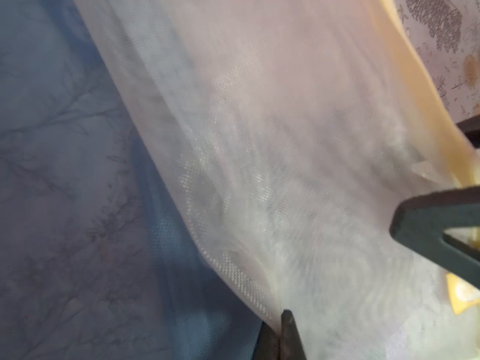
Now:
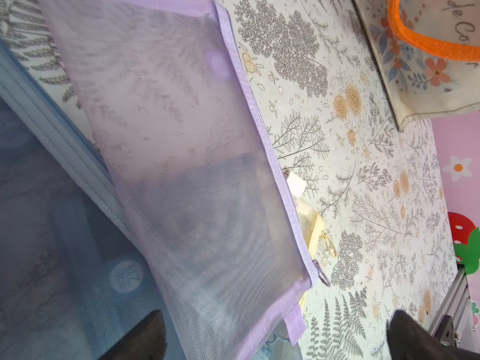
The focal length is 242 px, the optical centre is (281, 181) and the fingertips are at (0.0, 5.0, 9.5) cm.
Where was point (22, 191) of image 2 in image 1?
[102, 110]
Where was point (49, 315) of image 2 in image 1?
[123, 282]
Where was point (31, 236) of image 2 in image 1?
[110, 174]
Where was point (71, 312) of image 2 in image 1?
[149, 283]
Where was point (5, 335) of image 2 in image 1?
[72, 299]
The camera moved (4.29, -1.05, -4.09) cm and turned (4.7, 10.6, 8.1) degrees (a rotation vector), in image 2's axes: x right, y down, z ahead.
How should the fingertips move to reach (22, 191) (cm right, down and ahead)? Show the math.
In image 1: (102, 110)
Lens distortion: small, but non-square pixels can throw off triangulation
Estimated depth ≈ 10.8 cm
Right of the camera = (x − centre x) × depth / focal length = (22 − 281) × 10.8 / 242 = -11.6 cm
Down from the camera = (y − centre y) × depth / focal length = (191 − 181) × 10.8 / 242 = 0.4 cm
From the fingertips = (right, down, depth) − fingertips = (-11.6, 0.4, 10.8) − (0.0, 5.0, 9.5) = (-11.6, -4.6, 1.3) cm
Is that point where the fingertips would close? no
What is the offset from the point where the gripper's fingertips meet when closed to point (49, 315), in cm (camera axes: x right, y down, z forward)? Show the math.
In image 1: (123, 282)
Lens distortion: small
Without the rotation = (123, 282) rotated by (-4.7, -10.6, -8.1) degrees = (61, 354)
Parallax in y = 354 − 315 = 39 px
Pixels from centre = 354 − 181 = 173 px
Depth = (focal length × move down − pixels from centre × move ahead) / parallax = (242 × (-1.05) − 173 × (-4.09)) / 39 = (-254.1 − (-707.57)) / 39 = 453.47 / 39 = 11.6 cm
Right of the camera ≈ -11.2 cm
Down from the camera ≈ 6.0 cm
From the fingertips = (right, down, depth) − fingertips = (-11.2, 6.0, 11.6) − (0.0, 5.0, 9.5) = (-11.2, 1.0, 2.1) cm
Is that point where the fingertips would close? no
